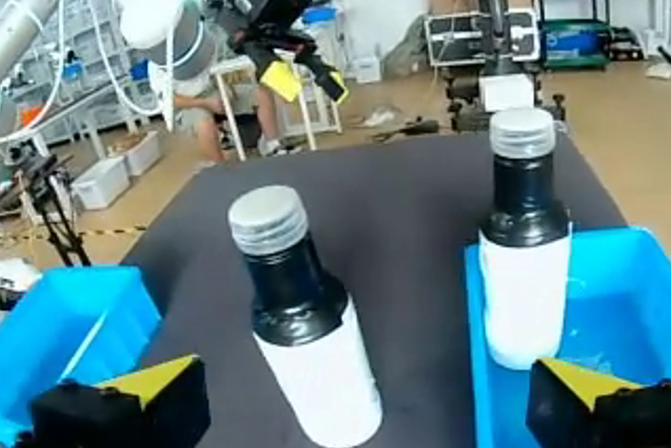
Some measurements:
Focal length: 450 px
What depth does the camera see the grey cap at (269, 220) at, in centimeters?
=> 21.3 cm.
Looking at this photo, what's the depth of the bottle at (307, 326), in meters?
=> 0.238 m.
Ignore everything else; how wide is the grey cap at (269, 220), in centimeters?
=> 3.8 cm.
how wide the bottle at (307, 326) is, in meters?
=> 0.060 m.
